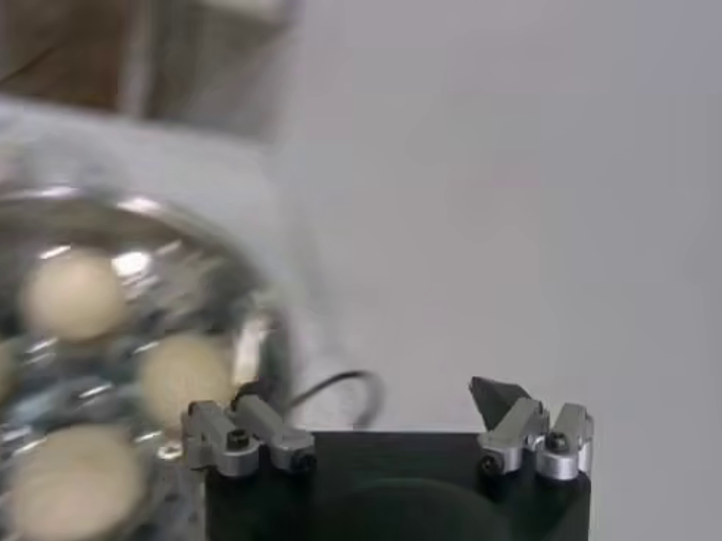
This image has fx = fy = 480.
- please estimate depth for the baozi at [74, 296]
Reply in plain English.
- The baozi at [74, 296] lies at roughly 14.1 inches from the camera.
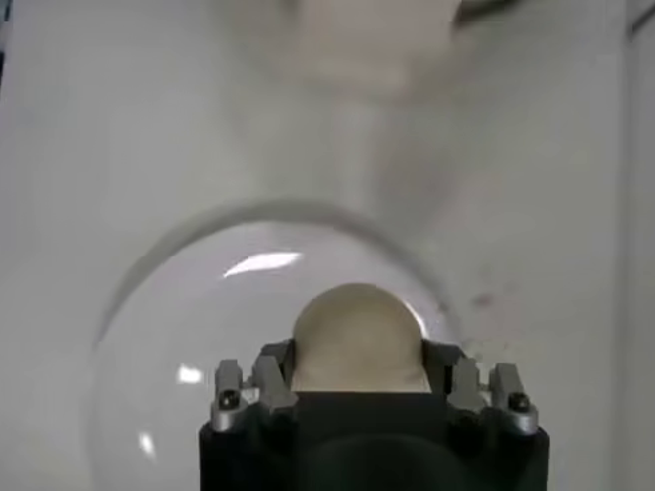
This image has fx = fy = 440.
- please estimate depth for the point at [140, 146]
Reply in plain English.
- The point at [140, 146] lies at roughly 15.3 inches from the camera.
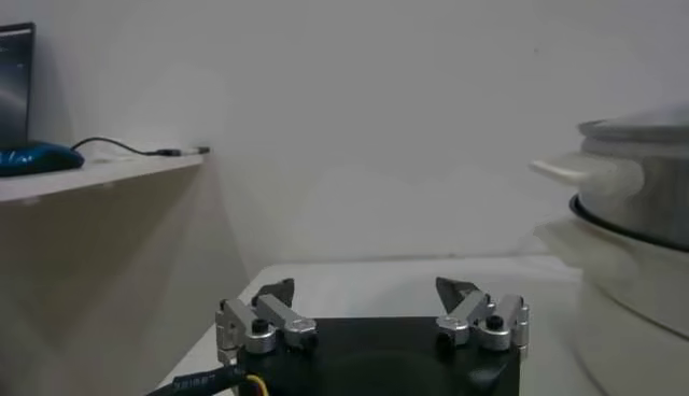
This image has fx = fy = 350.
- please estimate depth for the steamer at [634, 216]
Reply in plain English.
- The steamer at [634, 216] lies at roughly 9.4 inches from the camera.
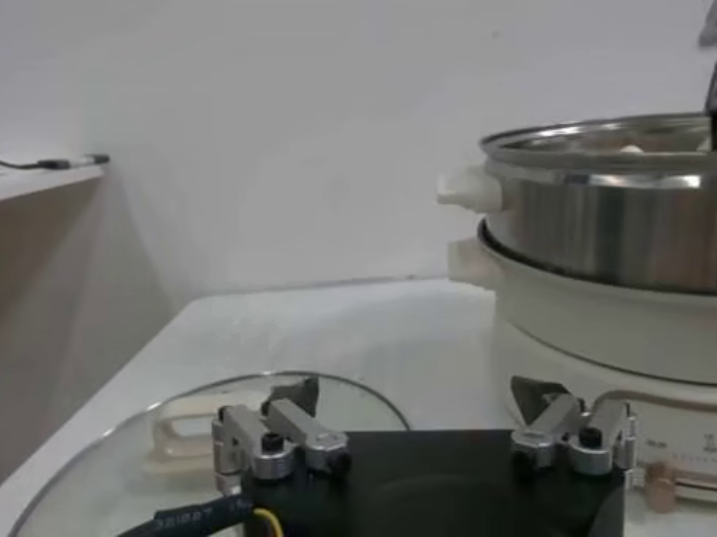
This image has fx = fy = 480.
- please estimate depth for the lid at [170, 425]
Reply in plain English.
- The lid at [170, 425] lies at roughly 13.9 inches from the camera.
